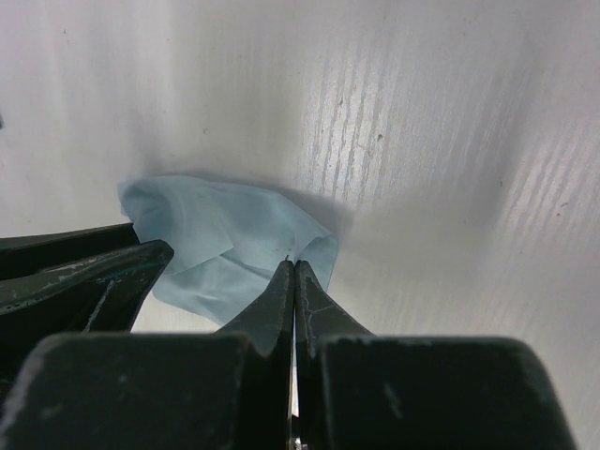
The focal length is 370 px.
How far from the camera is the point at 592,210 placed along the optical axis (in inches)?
4.60

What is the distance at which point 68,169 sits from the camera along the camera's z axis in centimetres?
23.3

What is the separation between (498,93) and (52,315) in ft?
0.599

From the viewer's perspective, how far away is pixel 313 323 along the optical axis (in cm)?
8.4

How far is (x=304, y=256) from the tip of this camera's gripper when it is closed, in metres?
0.012

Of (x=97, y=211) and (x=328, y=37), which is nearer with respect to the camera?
(x=328, y=37)

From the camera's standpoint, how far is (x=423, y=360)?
33 mm

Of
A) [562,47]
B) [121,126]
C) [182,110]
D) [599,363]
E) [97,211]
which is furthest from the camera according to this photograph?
[97,211]

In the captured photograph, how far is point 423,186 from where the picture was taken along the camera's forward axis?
138mm

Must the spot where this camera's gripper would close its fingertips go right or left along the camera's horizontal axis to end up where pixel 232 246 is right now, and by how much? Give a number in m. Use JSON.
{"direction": "left", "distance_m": 0.032}

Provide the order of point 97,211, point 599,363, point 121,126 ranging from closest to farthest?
1. point 599,363
2. point 121,126
3. point 97,211

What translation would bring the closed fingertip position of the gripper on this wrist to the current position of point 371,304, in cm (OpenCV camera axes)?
(3.4, 1.8, 1.4)

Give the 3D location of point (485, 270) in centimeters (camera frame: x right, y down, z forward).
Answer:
(7.0, 1.7, 13.7)

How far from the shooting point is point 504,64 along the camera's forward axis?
11.6 centimetres

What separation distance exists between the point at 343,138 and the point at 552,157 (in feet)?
0.236

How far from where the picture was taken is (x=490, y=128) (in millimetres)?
123

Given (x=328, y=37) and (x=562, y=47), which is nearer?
(x=562, y=47)

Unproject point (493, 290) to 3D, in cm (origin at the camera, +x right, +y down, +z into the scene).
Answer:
(7.4, 2.4, 13.8)

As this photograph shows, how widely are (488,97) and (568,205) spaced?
0.044 metres

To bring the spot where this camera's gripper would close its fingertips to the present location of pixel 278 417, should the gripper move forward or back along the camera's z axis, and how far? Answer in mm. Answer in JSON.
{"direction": "back", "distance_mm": 87}

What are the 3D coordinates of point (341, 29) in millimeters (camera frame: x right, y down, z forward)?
(15, -73, 135)

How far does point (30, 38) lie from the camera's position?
0.212m

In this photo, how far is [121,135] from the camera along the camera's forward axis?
20.3 centimetres

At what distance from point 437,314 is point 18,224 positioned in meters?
0.308

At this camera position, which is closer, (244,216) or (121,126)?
(244,216)

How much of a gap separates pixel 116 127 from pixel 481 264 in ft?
0.641

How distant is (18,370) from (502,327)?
183mm
